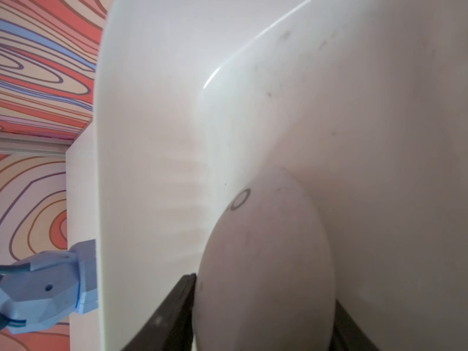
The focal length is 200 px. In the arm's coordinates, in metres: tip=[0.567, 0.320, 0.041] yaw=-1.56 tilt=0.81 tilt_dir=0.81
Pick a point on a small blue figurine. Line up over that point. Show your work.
Small blue figurine: at (44, 288)
Going straight down, the gripper lands at: (255, 287)
Offset right in the image ≈ -0.168 m
Offset up in the image ≈ -0.028 m
Image right, in the arm's axes = (cos(yaw), sin(yaw)) = (cos(-1.56), sin(-1.56)) = (0.011, -1.000)
Image up, in the arm's axes = (-sin(yaw), cos(yaw)) = (1.000, 0.011)
Move = offset right · image right + offset up · image up = -0.168 · (0.011, -1.000) + (-0.028) · (1.000, 0.011) = (-0.030, 0.168) m
Target = tip + move = (0.567, 0.320) + (-0.030, 0.168) = (0.537, 0.488) m
Length of the move = √((-0.030)² + 0.168²) = 0.171 m
Lined up before the move (within 0.02 m)? 0.171 ≥ 0.02, so no
